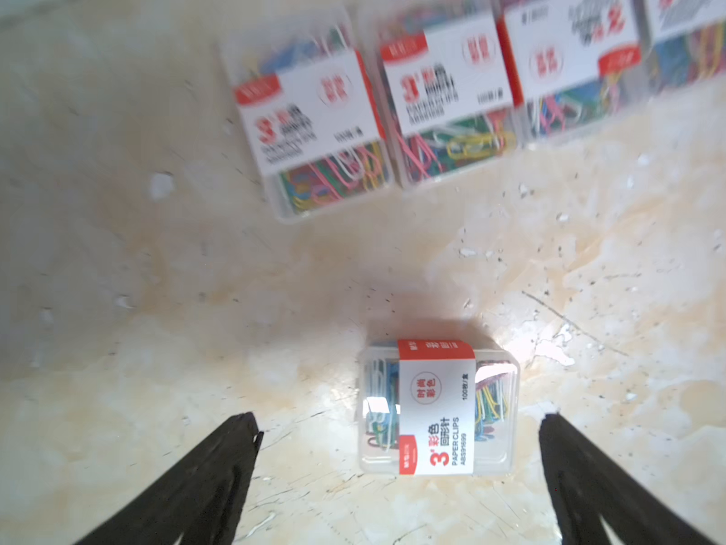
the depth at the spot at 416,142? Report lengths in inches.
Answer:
The spot at 416,142 lies at roughly 4.6 inches from the camera.
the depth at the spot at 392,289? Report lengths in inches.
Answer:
The spot at 392,289 lies at roughly 5.9 inches from the camera.
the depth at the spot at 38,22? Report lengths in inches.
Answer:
The spot at 38,22 lies at roughly 5.5 inches from the camera.
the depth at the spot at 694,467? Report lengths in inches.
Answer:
The spot at 694,467 lies at roughly 6.0 inches from the camera.
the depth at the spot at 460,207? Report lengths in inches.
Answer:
The spot at 460,207 lies at roughly 5.6 inches from the camera.
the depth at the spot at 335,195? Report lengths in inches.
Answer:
The spot at 335,195 lies at roughly 4.9 inches from the camera.
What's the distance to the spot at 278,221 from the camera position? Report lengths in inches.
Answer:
By my estimate, the spot at 278,221 is 5.8 inches from the camera.
